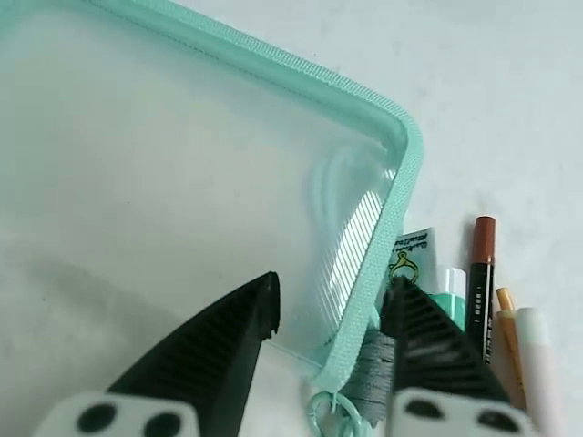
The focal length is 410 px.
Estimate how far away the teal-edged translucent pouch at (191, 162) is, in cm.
18.4
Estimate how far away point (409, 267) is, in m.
0.17
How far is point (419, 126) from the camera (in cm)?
21.5
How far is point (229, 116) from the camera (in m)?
0.20
